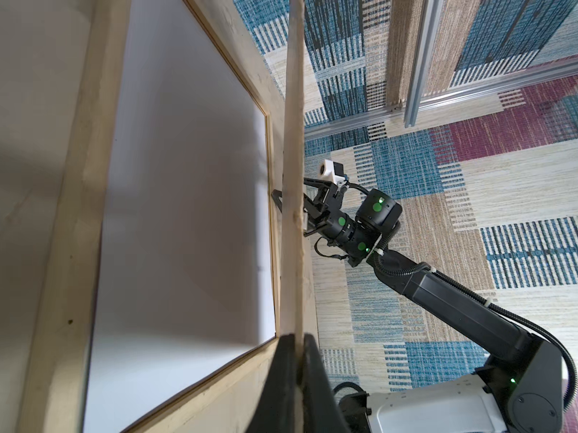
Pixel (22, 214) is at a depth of 14.2 centimetres.
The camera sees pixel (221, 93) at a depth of 37.4 centimetres.
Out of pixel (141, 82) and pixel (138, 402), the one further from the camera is pixel (141, 82).
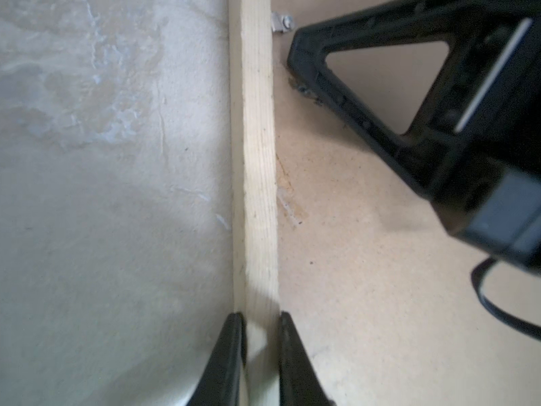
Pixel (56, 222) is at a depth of 8.1 centimetres.
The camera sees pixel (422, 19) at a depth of 8.1 centimetres.
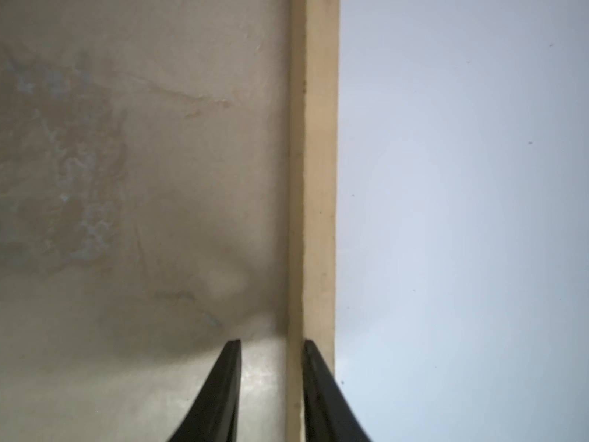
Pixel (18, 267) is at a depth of 8.6 centimetres.
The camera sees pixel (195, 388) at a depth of 11.0 centimetres.
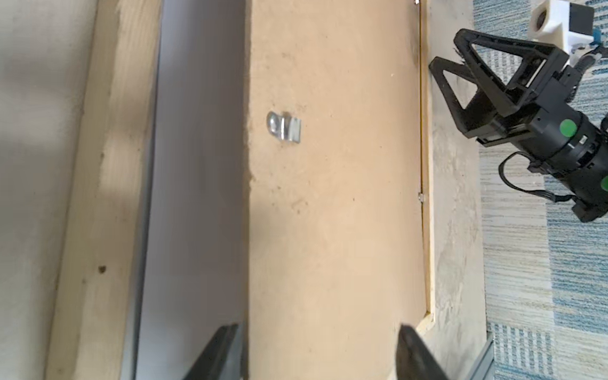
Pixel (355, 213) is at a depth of 20.8 centimetres.
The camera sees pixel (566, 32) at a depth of 32.3 centimetres.
